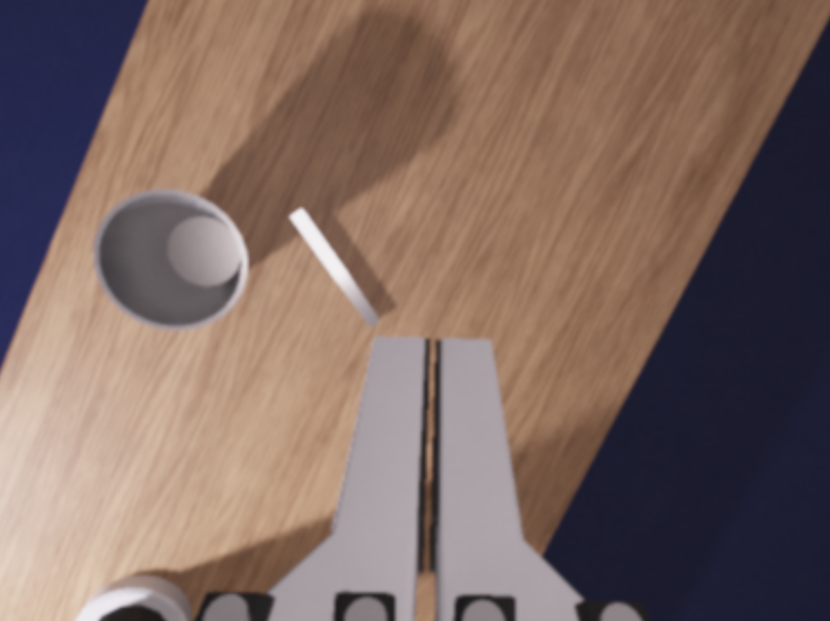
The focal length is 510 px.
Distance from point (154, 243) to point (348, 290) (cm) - 15 cm
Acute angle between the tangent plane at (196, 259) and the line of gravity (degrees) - 90°
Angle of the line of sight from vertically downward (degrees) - 15°
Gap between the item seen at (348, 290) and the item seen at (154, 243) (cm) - 4 cm
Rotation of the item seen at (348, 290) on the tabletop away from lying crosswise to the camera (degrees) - 57°
